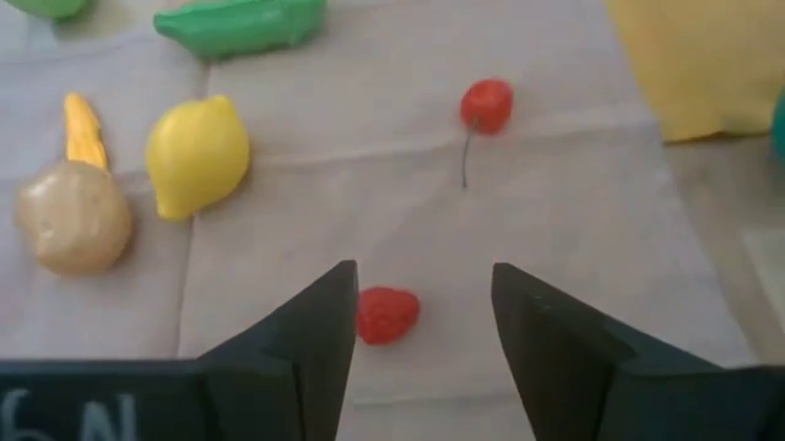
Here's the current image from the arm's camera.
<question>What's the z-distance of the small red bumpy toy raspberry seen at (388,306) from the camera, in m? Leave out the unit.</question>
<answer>0.163</answer>
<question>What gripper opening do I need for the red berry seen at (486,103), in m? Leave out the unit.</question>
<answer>0.024</answer>
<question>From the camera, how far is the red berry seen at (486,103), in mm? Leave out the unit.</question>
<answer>187</answer>
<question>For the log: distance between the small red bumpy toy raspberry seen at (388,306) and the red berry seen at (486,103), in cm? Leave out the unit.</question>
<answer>10.4</answer>
